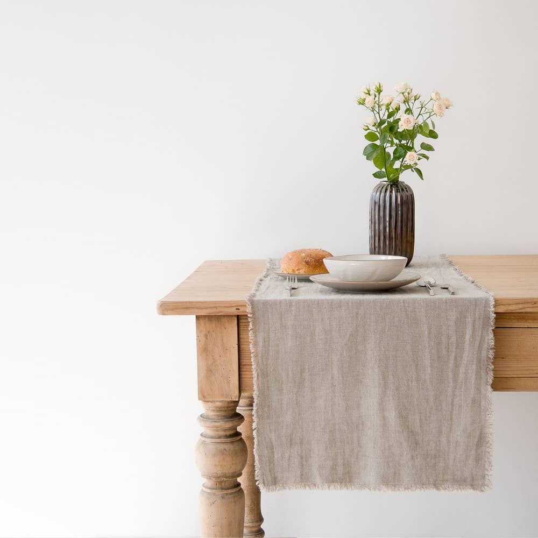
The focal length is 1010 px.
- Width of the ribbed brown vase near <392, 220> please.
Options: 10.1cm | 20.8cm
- 10.1cm
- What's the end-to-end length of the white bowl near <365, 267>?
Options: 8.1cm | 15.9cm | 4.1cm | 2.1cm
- 15.9cm
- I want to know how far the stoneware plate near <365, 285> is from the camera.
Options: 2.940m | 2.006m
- 2.006m
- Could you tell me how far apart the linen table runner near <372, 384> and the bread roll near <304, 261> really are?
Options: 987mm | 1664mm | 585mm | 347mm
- 347mm
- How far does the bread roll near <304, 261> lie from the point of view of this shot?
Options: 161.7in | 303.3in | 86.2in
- 86.2in
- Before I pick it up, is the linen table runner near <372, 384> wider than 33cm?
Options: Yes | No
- Yes
